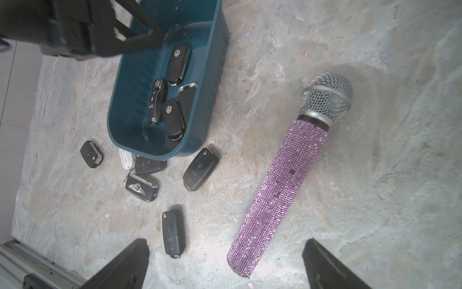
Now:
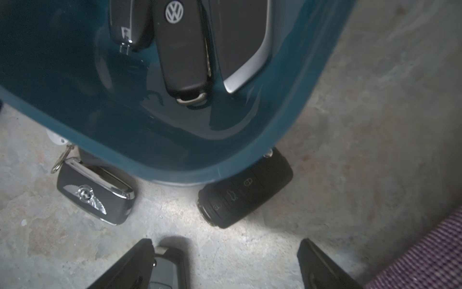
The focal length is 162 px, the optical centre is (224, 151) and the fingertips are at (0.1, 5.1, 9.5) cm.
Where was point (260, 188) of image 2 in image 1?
[204, 167]
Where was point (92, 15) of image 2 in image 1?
[141, 115]
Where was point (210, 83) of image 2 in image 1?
[183, 131]
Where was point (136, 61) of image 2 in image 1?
[157, 128]
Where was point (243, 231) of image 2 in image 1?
[205, 194]
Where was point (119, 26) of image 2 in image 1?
[151, 117]
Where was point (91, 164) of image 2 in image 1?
[140, 174]
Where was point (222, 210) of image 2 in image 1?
[191, 181]
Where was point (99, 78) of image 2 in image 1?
[143, 137]
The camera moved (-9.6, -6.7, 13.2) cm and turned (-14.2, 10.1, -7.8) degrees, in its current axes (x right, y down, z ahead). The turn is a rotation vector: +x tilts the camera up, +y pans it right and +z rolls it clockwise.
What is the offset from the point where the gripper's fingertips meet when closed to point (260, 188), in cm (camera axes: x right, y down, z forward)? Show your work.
In image 1: (204, 167)
Lens distortion: small
With the camera's turn undone = (204, 167) rotated by (14.2, -10.1, 7.8) degrees = (174, 121)
Shift in x = 174 - 260 = -86 px
Pixels from centre = 174 - 224 = -50 px
Depth = (focal length * move right - pixels from centre * move ahead) / shift = (162 * (-9.6) - (-50) * 13.2) / (-86) = (-1555.2 - (-660)) / (-86) = -895.2 / (-86) = 10.4 cm
Right of the camera: about 2.3 cm
Down from the camera: about 2.2 cm
Offset = (right, down, depth) - fingertips = (2.3, 2.2, 10.4) - (0.1, 5.1, 9.5) = (2.2, -2.9, 0.9) cm
Between the fingers? no
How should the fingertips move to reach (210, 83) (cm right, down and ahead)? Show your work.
In image 1: (183, 131)
Lens distortion: small
With the camera's turn undone = (183, 131) rotated by (14.2, -10.1, 7.8) degrees = (153, 77)
Shift in x = 153 - 210 = -57 px
Pixels from centre = 153 - 224 = -71 px
Depth = (focal length * move right - pixels from centre * move ahead) / shift = (162 * (-9.6) - (-71) * 13.2) / (-57) = (-1555.2 - (-937.2)) / (-57) = -618 / (-57) = 10.8 cm
Right of the camera: about -1.0 cm
Down from the camera: about -4.2 cm
Offset = (right, down, depth) - fingertips = (-1.0, -4.2, 10.8) - (0.1, 5.1, 9.5) = (-1.1, -9.3, 1.3) cm
Between the fingers? no
